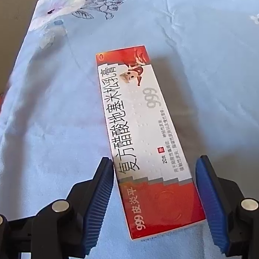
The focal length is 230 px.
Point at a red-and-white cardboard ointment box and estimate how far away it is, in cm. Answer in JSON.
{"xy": [147, 135], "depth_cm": 13.5}
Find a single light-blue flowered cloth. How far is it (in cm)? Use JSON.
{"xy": [213, 31], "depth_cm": 23.7}
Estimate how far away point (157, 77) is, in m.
0.195
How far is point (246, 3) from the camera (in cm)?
27.2
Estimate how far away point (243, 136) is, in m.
0.163
